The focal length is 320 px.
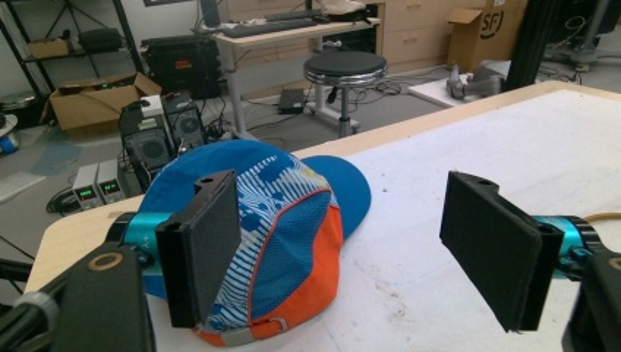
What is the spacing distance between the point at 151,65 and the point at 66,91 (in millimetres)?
599

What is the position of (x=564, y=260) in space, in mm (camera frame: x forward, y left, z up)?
(74, -60, -20)

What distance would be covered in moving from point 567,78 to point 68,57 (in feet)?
13.06

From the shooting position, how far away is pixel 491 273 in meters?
0.08

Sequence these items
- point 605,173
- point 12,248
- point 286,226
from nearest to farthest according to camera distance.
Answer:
point 286,226 → point 605,173 → point 12,248

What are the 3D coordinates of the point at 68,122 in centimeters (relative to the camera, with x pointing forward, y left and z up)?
(204.4, 157.3, 34.5)

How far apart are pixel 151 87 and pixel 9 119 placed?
37.01 inches

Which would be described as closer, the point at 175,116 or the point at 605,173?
the point at 605,173

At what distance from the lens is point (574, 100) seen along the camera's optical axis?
0.57m

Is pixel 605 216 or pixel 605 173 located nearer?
pixel 605 216

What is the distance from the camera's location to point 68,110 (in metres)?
2.02

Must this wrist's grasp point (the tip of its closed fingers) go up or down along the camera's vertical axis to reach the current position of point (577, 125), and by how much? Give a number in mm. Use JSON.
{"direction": "up", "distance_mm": 85}

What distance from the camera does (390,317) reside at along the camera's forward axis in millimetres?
238

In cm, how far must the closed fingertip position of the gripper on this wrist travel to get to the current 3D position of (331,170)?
26.6

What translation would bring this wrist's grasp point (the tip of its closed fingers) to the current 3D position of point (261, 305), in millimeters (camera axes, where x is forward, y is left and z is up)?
(105, 44, -82)

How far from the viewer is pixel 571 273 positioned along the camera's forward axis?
2.86 inches

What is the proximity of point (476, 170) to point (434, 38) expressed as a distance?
3.00 metres

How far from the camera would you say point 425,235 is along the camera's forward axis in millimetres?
308

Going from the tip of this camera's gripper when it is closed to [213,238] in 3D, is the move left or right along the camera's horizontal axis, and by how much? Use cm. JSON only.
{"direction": "left", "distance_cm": 3.5}

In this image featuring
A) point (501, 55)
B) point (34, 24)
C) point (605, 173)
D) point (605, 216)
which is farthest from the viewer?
point (501, 55)

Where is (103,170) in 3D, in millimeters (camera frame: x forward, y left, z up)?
(1449, 952, 23)

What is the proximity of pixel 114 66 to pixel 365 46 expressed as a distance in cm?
208.3

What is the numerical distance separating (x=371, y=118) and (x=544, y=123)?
1658 millimetres

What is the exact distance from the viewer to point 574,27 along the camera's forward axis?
296.2 cm

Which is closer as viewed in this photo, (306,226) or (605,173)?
(306,226)

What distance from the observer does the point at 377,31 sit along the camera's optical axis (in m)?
2.72

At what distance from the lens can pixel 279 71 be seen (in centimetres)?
190.3
